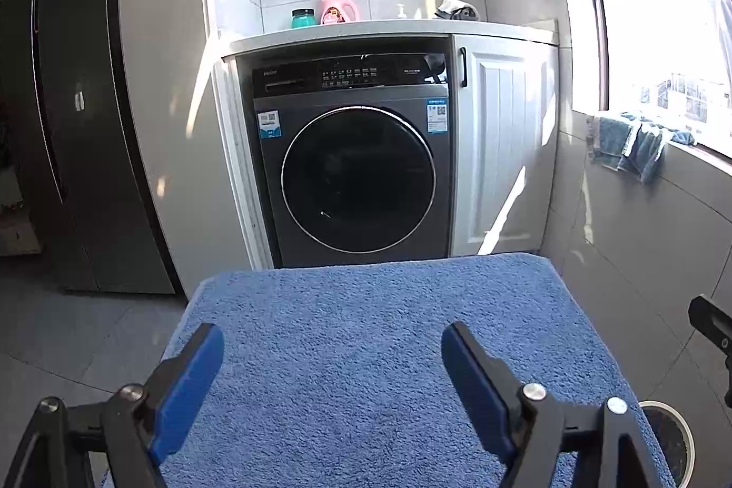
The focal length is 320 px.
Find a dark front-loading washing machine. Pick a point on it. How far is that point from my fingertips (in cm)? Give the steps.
Where the fingertips would meet: pixel (332, 322), depth: about 13.1 cm
Dark front-loading washing machine: pixel (353, 133), depth: about 90.8 cm
Forward = object depth - fingertip depth = 90.8 - 13.1 = 77.7 cm
Right of the fingertips: about 6.0 cm
Down from the fingertips: about -33.9 cm
Straight-line distance = sqrt(forward^2 + right^2 + down^2) = sqrt(77.7^2 + 6.0^2 + (-33.9)^2) = 85.0 cm
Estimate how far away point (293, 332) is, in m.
0.40
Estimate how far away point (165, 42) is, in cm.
73.5
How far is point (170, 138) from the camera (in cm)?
88.2
